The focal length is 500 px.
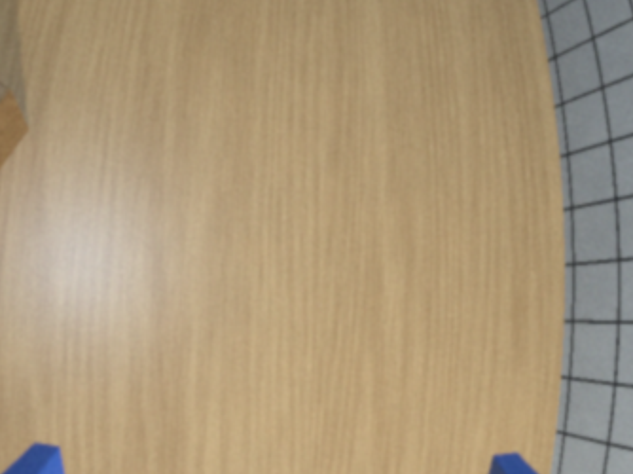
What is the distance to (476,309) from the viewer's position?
0.28 meters

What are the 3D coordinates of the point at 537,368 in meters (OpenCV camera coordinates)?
(0.145, 0.084, 0.296)

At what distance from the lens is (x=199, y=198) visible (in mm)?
223

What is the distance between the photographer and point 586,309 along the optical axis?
1.471 ft

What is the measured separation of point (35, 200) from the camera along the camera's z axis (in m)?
0.19

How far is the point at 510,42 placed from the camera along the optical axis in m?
0.32

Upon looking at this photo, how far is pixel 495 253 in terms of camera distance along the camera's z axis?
290 millimetres

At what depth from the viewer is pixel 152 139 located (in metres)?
0.22

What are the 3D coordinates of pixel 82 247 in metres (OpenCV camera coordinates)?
(-0.102, 0.004, 0.200)

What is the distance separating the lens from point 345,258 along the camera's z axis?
24.9cm

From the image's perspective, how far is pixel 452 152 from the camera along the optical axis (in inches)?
11.19

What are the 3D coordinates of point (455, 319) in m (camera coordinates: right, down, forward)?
(0.079, 0.046, 0.272)
